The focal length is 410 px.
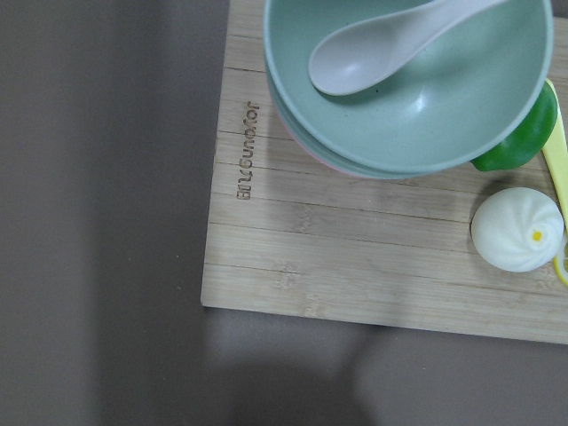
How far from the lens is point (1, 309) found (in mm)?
325

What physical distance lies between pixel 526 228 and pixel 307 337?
0.579 ft

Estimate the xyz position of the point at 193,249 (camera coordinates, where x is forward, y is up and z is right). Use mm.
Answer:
(319, -30, -72)

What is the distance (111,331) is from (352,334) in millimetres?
192

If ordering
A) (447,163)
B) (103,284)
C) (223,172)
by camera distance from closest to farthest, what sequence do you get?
(447,163) → (223,172) → (103,284)

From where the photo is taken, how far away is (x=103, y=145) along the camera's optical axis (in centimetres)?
31.1

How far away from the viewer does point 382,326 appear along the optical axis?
0.33 metres

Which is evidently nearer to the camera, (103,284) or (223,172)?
(223,172)

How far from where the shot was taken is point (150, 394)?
0.33m

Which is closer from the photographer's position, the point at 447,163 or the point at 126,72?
the point at 447,163

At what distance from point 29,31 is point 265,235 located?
0.23 metres

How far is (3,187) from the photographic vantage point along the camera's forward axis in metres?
0.32

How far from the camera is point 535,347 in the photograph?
1.071 ft

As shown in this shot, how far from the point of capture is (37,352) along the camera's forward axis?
1.076ft

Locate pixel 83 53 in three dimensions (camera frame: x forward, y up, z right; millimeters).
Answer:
(304, 117, -149)

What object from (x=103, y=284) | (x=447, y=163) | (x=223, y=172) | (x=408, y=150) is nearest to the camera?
(x=447, y=163)

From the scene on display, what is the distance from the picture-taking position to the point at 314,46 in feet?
0.76

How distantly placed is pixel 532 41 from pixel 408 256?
0.526 ft

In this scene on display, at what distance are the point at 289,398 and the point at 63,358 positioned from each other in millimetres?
184

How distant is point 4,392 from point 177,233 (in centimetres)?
19.5

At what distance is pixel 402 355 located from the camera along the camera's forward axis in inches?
12.89

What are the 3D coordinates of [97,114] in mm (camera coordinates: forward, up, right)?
(309, 74, -141)
